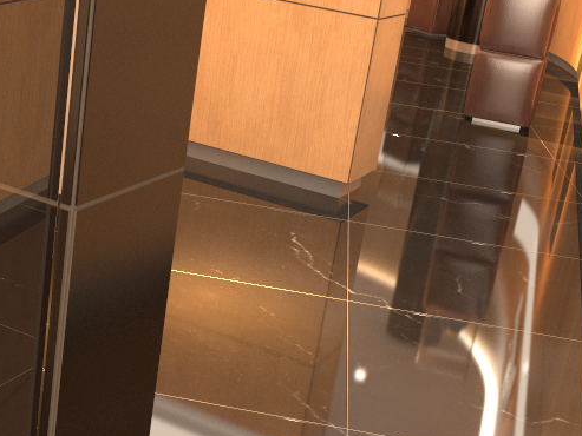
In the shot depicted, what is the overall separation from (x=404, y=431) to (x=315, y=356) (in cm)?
50

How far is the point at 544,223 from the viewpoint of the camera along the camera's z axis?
5538 millimetres

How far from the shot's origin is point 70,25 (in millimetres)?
1724

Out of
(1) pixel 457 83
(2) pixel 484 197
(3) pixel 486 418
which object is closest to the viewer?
(3) pixel 486 418

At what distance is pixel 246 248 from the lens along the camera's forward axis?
4.49 metres

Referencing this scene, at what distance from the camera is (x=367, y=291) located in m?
4.24

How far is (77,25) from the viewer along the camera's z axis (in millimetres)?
1752

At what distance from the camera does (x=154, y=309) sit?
225cm

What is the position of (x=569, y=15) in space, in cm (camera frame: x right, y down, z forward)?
(275, -202, 1070)

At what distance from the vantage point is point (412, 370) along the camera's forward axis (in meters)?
3.62

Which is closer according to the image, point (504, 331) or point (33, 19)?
point (33, 19)

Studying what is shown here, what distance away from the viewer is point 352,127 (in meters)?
5.21

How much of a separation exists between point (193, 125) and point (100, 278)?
11.9ft

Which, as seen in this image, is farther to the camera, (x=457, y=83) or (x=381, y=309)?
(x=457, y=83)

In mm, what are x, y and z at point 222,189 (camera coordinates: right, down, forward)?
(-344, -145, 5233)

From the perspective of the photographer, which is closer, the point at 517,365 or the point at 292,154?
the point at 517,365

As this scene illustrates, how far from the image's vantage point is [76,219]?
73.3 inches

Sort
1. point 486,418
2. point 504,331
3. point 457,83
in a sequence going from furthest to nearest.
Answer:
1. point 457,83
2. point 504,331
3. point 486,418

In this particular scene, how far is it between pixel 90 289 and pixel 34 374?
0.62 feet

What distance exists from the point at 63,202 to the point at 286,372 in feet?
5.66

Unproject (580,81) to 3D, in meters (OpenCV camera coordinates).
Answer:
(2.44, -1.16, 9.13)

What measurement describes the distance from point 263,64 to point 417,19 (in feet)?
22.6

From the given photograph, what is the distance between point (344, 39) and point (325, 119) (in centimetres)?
41
